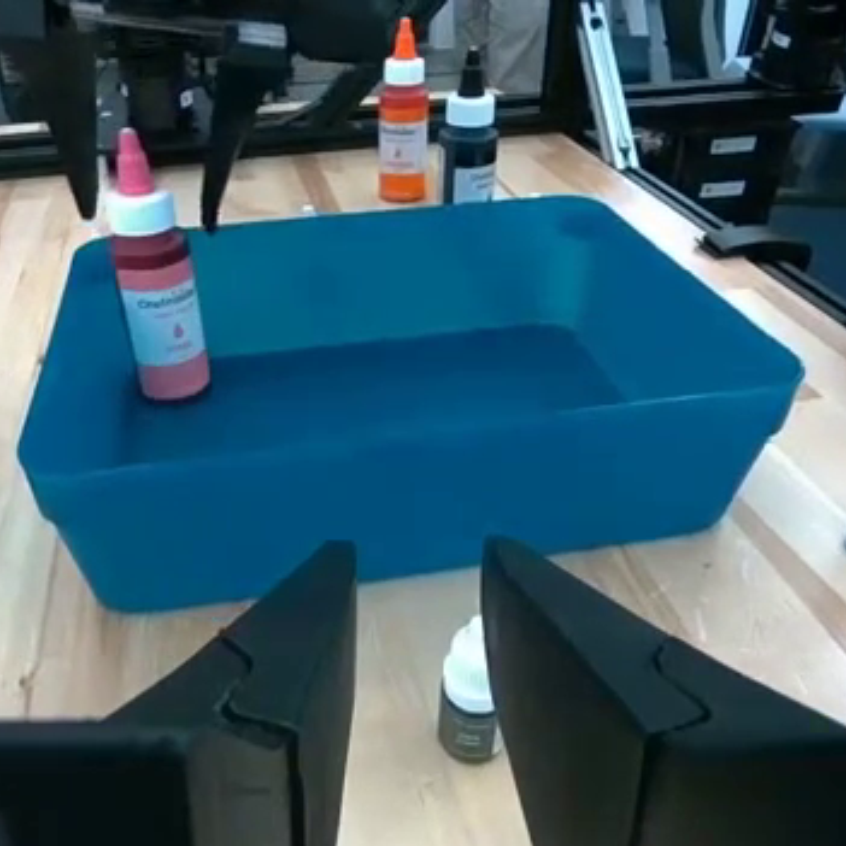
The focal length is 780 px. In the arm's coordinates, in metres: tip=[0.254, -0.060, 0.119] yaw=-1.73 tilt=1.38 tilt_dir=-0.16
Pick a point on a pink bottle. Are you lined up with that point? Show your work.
Pink bottle: at (150, 256)
Going straight down, the gripper lands: below the picture
Offset right in the picture ≈ -0.094 m
Offset up in the picture ≈ 0.235 m
Picture right, in the arm's axes = (cos(yaw), sin(yaw)) = (cos(-1.73), sin(-1.73)) = (-0.159, -0.987)
Picture up, in the arm's axes = (-sin(yaw), cos(yaw)) = (0.987, -0.159)
Move = offset right × picture right + offset up × picture up = -0.094 × (-0.159, -0.987) + 0.235 × (0.987, -0.159) = (0.247, 0.055) m
Target = tip + move = (0.254, -0.060) + (0.247, 0.055) = (0.501, -0.005) m
Length of the move = √(0.247² + 0.055²) = 0.253 m
Lined up (within 0.02 m)? 0.253 ≥ 0.02, so no
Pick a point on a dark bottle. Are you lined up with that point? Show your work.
Dark bottle: at (468, 136)
Going straight down, the gripper lands: below the picture
Offset right in the picture ≈ 0.059 m
Offset up in the picture ≈ 0.398 m
Picture right, in the arm's axes = (cos(yaw), sin(yaw)) = (cos(-1.73), sin(-1.73)) = (-0.159, -0.987)
Picture up, in the arm's axes = (-sin(yaw), cos(yaw)) = (0.987, -0.159)
Move = offset right × picture right + offset up × picture up = 0.059 × (-0.159, -0.987) + 0.398 × (0.987, -0.159) = (0.383, -0.122) m
Target = tip + move = (0.254, -0.060) + (0.383, -0.122) = (0.637, -0.182) m
Length of the move = √(0.383² + (-0.122)²) = 0.402 m
Lined up (within 0.02 m)? 0.402 ≥ 0.02, so no
